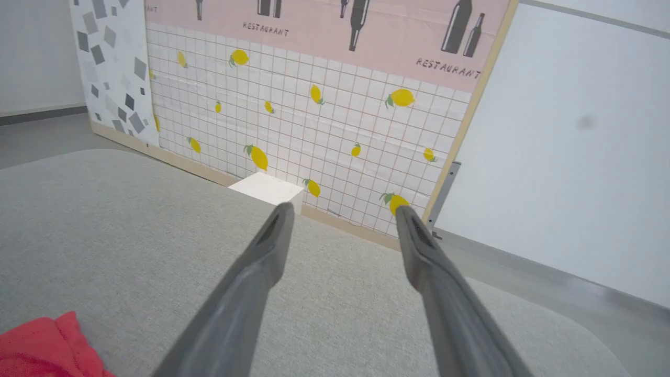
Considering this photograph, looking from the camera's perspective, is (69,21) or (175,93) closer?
(175,93)

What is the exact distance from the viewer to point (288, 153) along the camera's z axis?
1007 millimetres

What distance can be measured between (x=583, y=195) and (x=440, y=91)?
630 millimetres

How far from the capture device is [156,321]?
0.253 m

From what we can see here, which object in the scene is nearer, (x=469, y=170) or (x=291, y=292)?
(x=291, y=292)

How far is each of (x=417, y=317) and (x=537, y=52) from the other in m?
0.886

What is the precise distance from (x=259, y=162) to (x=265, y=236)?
1036 millimetres

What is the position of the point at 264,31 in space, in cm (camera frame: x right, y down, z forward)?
(-24.0, -52.2, 85.6)

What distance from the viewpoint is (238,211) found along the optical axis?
1.489ft

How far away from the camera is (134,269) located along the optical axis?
29.9cm

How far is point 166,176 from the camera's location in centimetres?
51.9

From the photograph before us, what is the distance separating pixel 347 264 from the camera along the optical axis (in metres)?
0.386

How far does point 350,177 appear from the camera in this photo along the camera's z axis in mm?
945

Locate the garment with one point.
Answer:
(41, 345)

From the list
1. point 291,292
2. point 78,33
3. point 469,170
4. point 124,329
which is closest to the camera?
point 124,329

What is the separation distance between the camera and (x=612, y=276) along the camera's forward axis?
913mm

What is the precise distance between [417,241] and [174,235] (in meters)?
0.378

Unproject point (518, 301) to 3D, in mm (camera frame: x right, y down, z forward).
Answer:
(294, 182, 408)
